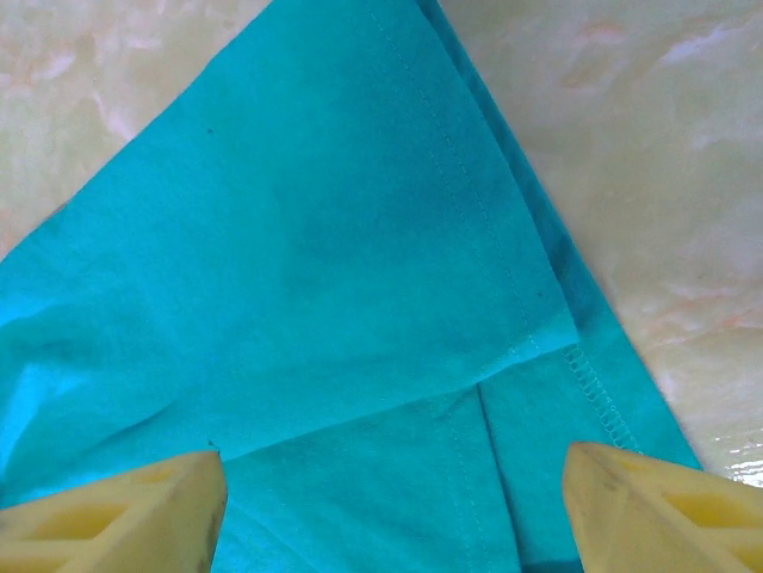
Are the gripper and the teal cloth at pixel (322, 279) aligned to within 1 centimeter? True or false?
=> false
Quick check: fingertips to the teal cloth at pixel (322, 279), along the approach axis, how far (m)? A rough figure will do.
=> 0.08 meters
